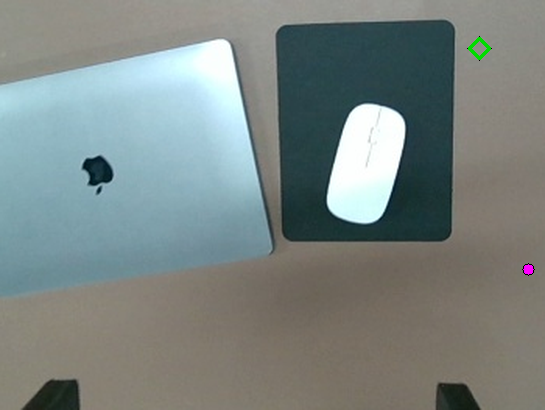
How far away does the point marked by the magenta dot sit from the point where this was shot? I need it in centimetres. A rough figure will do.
57
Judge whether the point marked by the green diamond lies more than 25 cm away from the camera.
yes
